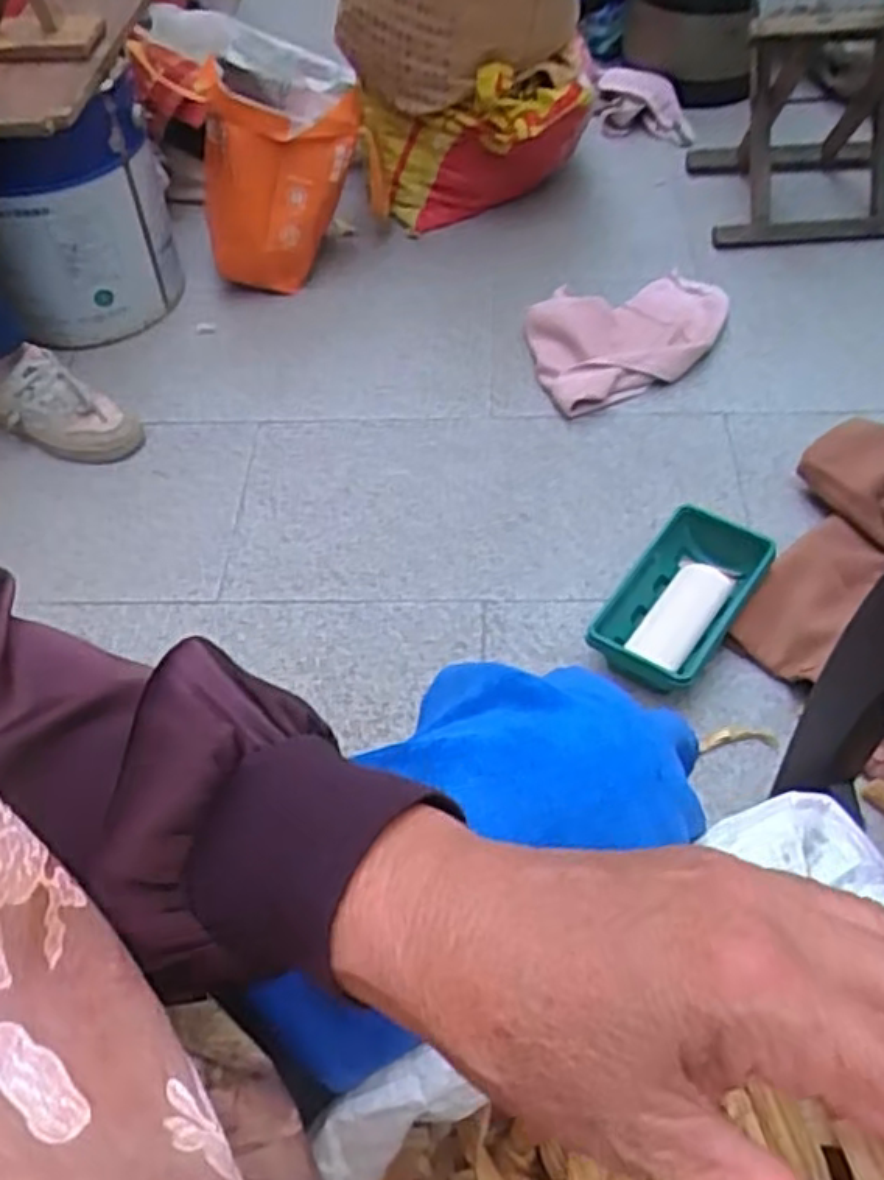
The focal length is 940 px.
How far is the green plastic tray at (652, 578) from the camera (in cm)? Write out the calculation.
Opposite edges: (732, 522), (625, 678)
True size ≈ 20.0 cm
Size in pixels = √((732 − 625)² + (678 − 522)²) = 189 px
Depth = focal length × true size ÷ size in pixels = 940 × 20.0 ÷ 189 = 99.5 cm
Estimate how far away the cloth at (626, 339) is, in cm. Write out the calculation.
Opposite edges: (532, 364), (728, 302)
True size ≈ 28.3 cm
Size in pixels = √((728 − 532)² + (364 − 302)²) = 206 px
Depth = focal length × true size ÷ size in pixels = 940 × 28.3 ÷ 206 = 129.1 cm
